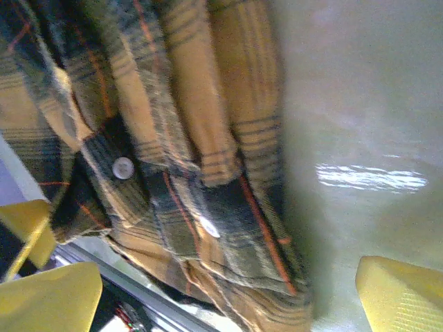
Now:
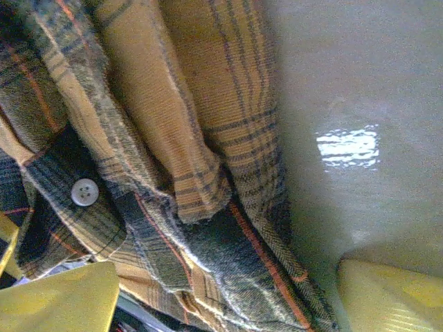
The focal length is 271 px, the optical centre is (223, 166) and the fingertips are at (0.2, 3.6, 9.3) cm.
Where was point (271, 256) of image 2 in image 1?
[265, 220]
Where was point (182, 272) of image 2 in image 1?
[192, 242]
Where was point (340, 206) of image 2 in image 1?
[321, 195]
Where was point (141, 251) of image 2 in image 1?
[159, 224]
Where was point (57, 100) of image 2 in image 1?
[113, 93]
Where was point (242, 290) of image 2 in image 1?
[241, 246]
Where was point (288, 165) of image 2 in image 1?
[285, 159]
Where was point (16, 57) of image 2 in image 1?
[93, 58]
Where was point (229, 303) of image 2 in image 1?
[228, 262]
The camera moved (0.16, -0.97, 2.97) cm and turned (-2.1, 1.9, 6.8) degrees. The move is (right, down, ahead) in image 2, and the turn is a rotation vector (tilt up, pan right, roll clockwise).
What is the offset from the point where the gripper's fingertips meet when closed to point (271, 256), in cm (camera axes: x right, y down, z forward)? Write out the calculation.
Same point in image 1: (265, 220)
Lens distortion: small
With the camera's turn undone = (265, 220) rotated by (2.1, -1.9, -6.8) degrees = (261, 205)
Parallax in y = 205 - 256 = -51 px
Pixels from centre = 205 - 166 = 39 px
Depth = (focal length · move down - pixels from centre · move ahead) / parallax = (271 · (-0.97) - 39 · 2.97) / (-51) = (-262.87 - 115.83) / (-51) = -378.7 / (-51) = 7.4 cm
Right of the camera = (x - centre x) · depth / focal length = (271 - 223) · 7.4 / 271 = 1.3 cm
Down from the camera = (y - centre y) · depth / focal length = (256 - 166) · 7.4 / 271 = 2.5 cm
Offset = (right, down, depth) - fingertips = (1.3, 2.5, 7.4) - (0.2, 3.6, 9.3) = (1.1, -1.1, -1.9) cm
Is that point where the fingertips would close? maybe
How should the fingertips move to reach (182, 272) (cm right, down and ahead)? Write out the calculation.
Same point in image 1: (192, 242)
Lens distortion: small
With the camera's turn undone = (192, 242) rotated by (2.1, -1.9, -6.8) degrees = (192, 235)
Parallax in y = 235 - 272 = -37 px
Pixels from centre = 235 - 166 = 69 px
Depth = (focal length · move down - pixels from centre · move ahead) / parallax = (271 · (-0.97) - 69 · 2.97) / (-37) = (-262.87 - 204.93) / (-37) = -467.8 / (-37) = 12.6 cm
Right of the camera = (x - centre x) · depth / focal length = (182 - 223) · 12.6 / 271 = -1.9 cm
Down from the camera = (y - centre y) · depth / focal length = (272 - 166) · 12.6 / 271 = 4.9 cm
Offset = (right, down, depth) - fingertips = (-1.9, 4.9, 12.6) - (0.2, 3.6, 9.3) = (-2.1, 1.3, 3.3) cm
Is that point where the fingertips would close? no
